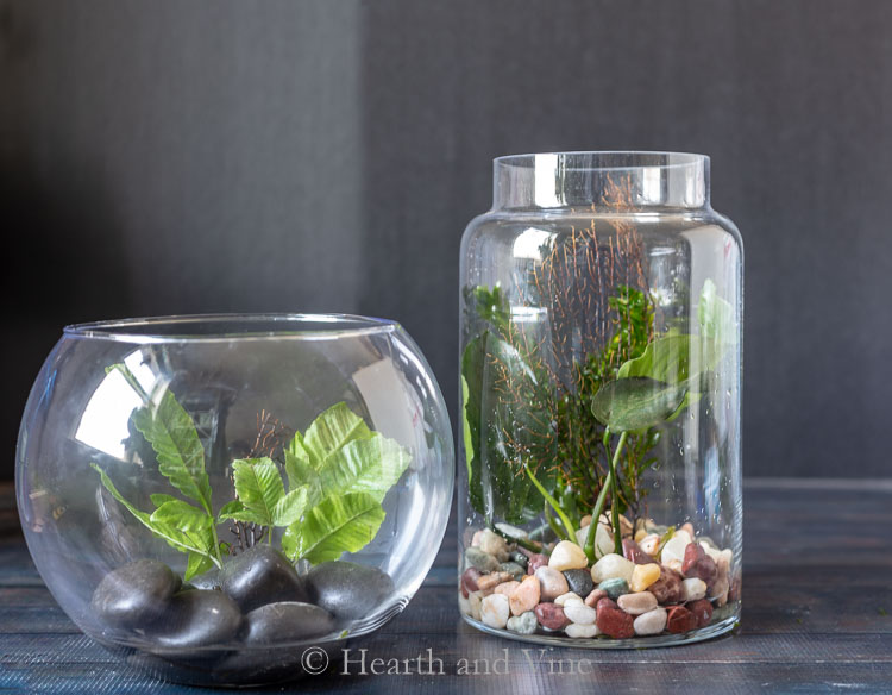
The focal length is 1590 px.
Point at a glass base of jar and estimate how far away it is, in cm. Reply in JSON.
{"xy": [604, 642], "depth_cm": 78.5}
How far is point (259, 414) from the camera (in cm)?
72.3
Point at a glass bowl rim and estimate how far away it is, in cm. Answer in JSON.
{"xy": [236, 329], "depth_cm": 82.2}
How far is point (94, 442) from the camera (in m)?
0.714
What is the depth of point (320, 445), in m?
0.738
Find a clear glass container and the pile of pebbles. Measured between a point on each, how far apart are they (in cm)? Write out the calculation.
Clear glass container: pixel (601, 402), depth ~ 79.0 cm
Pile of pebbles: pixel (233, 605), depth ~ 69.8 cm
Difference in the image plane ~ 19.1 cm
Depth difference = 79.0 - 69.8 = 9.2 cm
Straight-line distance = sqrt(difference in the image plane**2 + depth difference**2) = sqrt(19.1**2 + 9.2**2) = 21.2 cm
